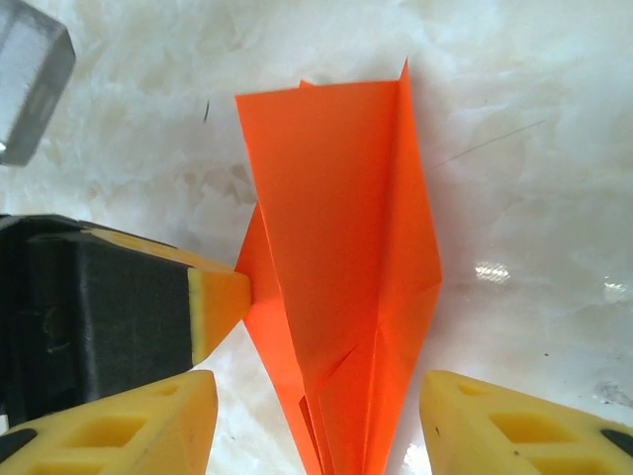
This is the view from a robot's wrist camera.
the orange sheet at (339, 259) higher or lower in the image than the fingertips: higher
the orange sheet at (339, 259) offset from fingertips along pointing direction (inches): 2.1
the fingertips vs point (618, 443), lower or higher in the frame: higher
